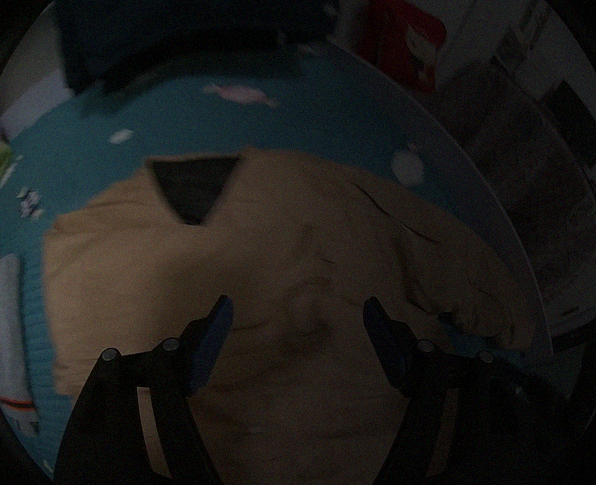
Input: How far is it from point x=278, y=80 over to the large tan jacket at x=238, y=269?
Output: About 45.0 cm
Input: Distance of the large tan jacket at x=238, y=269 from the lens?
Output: About 20.2 cm
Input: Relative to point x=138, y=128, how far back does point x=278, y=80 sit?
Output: About 12.5 cm
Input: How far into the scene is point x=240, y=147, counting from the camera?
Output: About 31.1 cm
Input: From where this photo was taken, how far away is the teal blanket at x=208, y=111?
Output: About 34.5 cm
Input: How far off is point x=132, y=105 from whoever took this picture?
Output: About 33.2 cm
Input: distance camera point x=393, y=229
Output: About 25.4 cm
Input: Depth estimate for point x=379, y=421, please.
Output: About 15.5 cm
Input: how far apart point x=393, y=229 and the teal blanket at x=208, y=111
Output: About 36.3 cm
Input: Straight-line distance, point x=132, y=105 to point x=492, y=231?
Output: About 75.2 cm
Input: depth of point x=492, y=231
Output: About 29.1 cm
